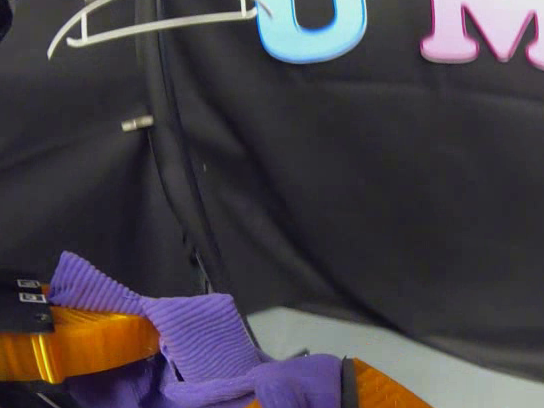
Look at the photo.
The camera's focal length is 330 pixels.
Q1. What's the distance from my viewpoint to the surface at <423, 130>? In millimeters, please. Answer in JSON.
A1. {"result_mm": 580}

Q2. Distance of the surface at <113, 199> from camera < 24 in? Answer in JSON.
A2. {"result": false}

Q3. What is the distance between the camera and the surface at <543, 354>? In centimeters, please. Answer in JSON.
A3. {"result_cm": 53.9}

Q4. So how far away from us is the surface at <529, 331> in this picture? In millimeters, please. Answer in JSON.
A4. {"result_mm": 573}

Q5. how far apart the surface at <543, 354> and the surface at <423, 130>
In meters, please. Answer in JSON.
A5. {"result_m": 0.766}

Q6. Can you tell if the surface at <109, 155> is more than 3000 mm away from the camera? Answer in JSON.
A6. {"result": false}

